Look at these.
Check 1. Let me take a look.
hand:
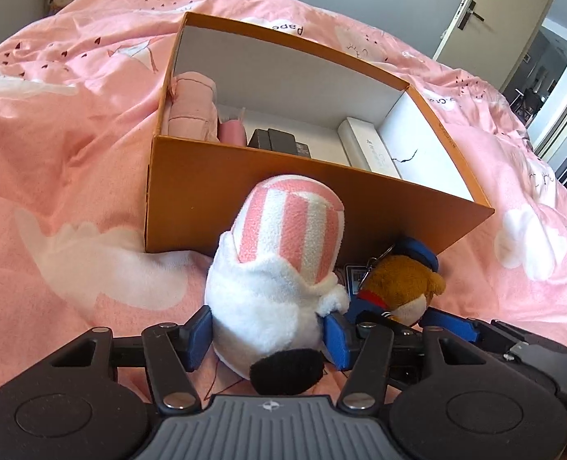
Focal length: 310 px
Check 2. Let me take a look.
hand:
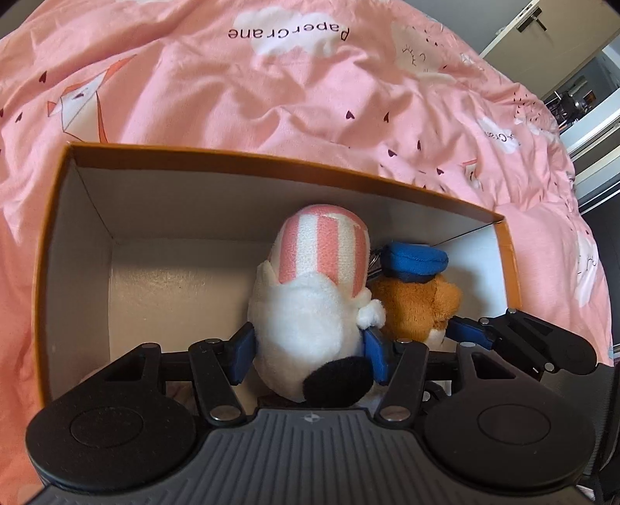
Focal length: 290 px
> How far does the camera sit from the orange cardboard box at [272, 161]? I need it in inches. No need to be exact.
Around 5 inches
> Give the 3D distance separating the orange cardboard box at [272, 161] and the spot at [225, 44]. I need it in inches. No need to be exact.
Around 11 inches
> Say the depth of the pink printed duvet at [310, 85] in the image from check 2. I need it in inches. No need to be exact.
Around 11 inches
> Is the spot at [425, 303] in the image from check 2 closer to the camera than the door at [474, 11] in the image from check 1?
Yes
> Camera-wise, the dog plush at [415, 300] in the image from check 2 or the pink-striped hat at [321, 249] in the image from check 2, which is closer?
The pink-striped hat
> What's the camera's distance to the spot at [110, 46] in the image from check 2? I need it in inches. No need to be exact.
Around 8 inches
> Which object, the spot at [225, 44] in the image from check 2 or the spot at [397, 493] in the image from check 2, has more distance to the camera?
The spot at [225, 44] in the image from check 2
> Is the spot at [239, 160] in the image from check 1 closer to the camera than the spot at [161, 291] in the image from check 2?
Yes
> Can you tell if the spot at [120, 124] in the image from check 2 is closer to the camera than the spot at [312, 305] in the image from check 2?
No
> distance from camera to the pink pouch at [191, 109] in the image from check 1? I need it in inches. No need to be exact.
Around 7 inches
